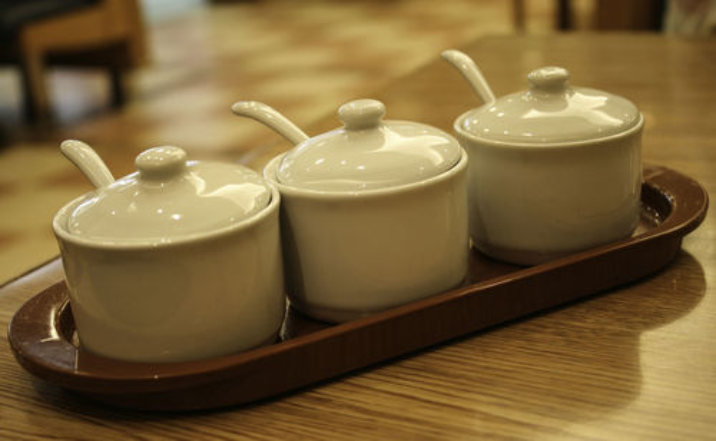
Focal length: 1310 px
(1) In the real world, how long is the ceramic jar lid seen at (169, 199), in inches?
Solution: 2.9 inches
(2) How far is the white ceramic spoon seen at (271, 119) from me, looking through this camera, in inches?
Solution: 22.0 inches
